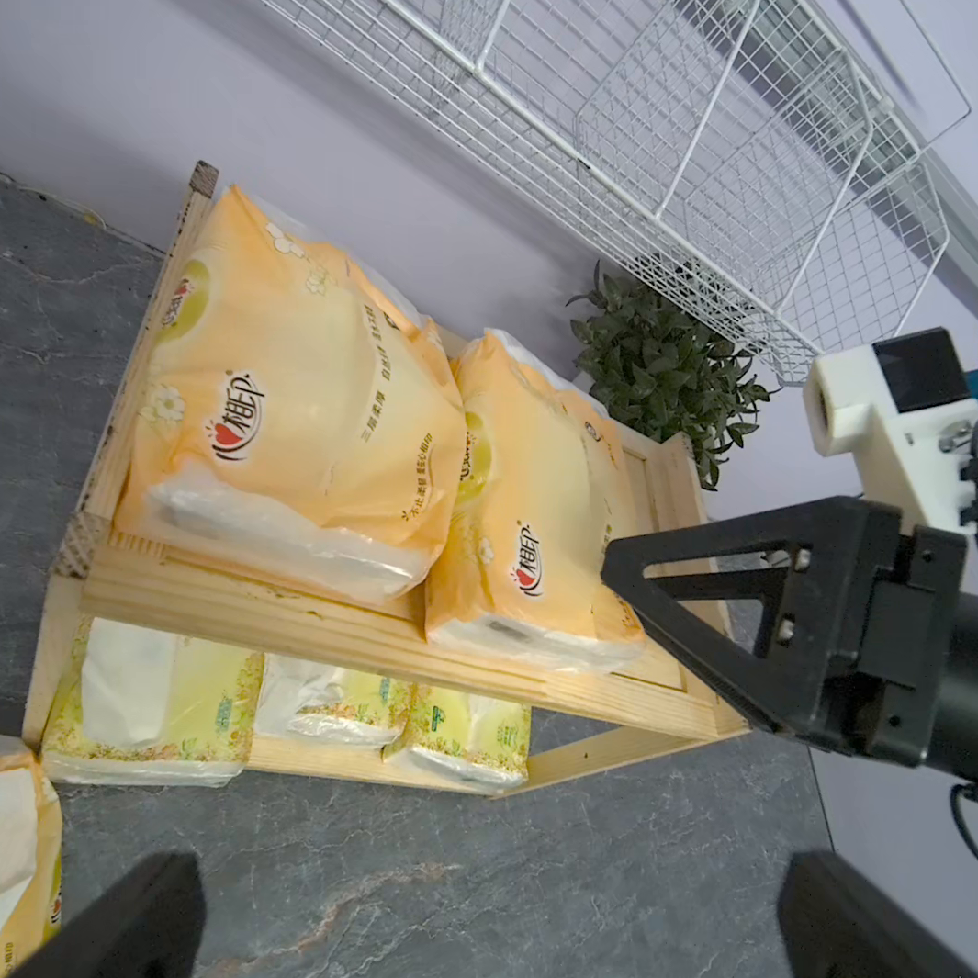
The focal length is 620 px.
For a straight-on approach to the orange-yellow tissue pack seen at (297, 421), shift the end effector 57 mm left and 29 mm up.
Along the gripper's pointing direction, the orange-yellow tissue pack seen at (297, 421) lies ahead of the fingertips by 129 mm.
